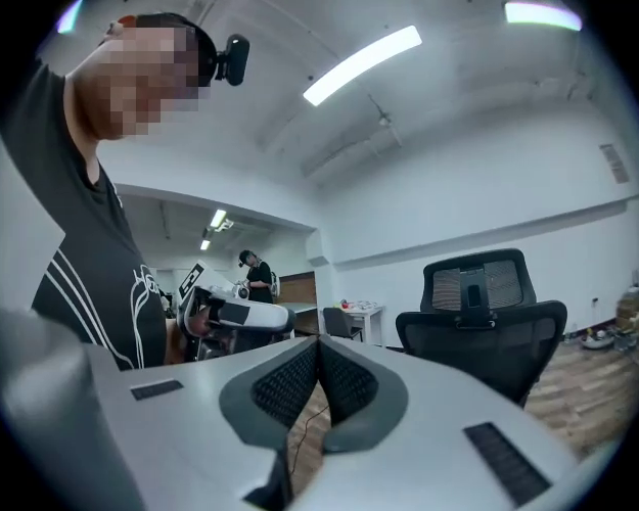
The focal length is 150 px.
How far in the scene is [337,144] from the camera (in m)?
2.223

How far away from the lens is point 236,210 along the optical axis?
1.860 metres

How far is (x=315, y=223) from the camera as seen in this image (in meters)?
2.722

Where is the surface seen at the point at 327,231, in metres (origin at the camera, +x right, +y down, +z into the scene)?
(0.149, -0.440, 2.795)

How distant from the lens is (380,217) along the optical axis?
2.122m

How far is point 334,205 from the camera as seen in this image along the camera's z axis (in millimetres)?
2715

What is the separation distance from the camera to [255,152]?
80.71 inches

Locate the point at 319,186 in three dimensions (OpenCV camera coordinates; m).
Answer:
(-0.002, -1.408, 2.991)

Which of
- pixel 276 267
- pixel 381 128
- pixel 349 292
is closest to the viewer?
pixel 381 128

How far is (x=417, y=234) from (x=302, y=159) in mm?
2296

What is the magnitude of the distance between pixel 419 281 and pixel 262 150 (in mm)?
3042

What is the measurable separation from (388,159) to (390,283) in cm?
188.2

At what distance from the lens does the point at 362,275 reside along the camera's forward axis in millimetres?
2374

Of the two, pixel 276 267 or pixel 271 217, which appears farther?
pixel 276 267

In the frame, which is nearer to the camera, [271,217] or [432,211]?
[432,211]

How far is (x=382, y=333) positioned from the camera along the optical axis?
81.50 inches

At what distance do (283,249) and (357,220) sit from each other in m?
2.110

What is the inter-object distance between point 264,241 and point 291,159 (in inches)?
105.02

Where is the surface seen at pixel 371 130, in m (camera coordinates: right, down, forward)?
(0.746, -1.815, 1.811)

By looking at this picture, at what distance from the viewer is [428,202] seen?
65.39 inches

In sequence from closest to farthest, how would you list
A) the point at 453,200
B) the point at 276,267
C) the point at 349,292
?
1. the point at 453,200
2. the point at 349,292
3. the point at 276,267

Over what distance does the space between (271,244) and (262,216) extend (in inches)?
86.40

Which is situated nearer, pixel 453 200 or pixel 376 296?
pixel 453 200
